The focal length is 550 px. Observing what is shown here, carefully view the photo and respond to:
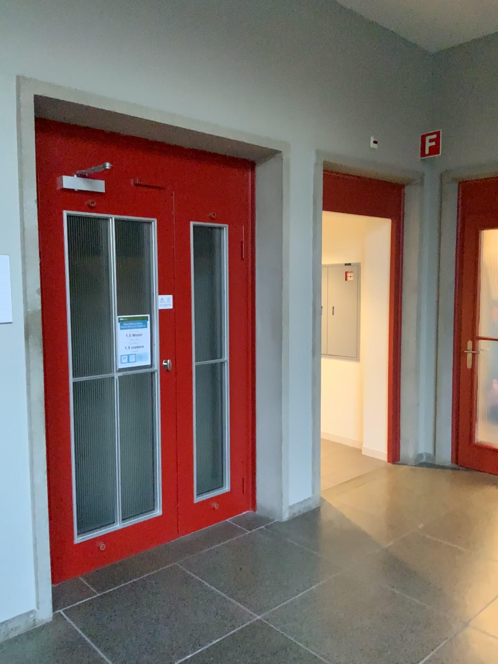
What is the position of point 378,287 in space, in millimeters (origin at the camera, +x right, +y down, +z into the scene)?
(1138, -320, 4812)

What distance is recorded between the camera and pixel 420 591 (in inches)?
110

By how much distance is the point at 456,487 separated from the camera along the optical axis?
414cm

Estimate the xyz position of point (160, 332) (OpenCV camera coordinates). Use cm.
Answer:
(-52, 4, 327)

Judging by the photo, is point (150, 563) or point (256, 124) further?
point (256, 124)

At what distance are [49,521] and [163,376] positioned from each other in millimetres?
983

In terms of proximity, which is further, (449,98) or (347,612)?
(449,98)

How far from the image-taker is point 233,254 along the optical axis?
142 inches

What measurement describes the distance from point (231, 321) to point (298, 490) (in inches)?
48.9

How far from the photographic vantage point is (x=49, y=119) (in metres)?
2.68

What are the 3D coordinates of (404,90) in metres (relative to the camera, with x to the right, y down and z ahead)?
(1.26, -1.87, 4.43)

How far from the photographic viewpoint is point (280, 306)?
144 inches

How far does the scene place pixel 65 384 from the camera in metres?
2.86

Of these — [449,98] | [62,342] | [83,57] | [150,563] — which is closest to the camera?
[83,57]

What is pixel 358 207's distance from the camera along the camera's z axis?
14.0 ft

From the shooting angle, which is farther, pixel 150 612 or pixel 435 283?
pixel 435 283

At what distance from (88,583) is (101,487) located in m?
0.49

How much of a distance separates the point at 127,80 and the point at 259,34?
1.06 meters

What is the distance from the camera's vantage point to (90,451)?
307 cm

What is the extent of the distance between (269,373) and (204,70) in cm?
189

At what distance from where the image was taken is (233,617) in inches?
102

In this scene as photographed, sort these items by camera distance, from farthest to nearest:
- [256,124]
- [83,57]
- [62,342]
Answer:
1. [256,124]
2. [62,342]
3. [83,57]

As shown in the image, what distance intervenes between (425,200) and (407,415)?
181 cm
